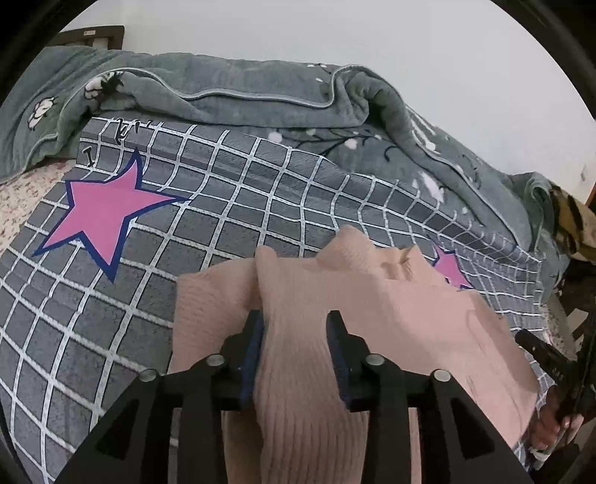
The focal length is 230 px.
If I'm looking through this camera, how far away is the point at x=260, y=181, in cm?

27.1

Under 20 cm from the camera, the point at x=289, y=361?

Yes.

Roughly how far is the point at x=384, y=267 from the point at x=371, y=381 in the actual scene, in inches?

7.2

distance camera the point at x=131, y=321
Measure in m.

0.124

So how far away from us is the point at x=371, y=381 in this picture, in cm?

7.2

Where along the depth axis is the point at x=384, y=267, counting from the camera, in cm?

23.6

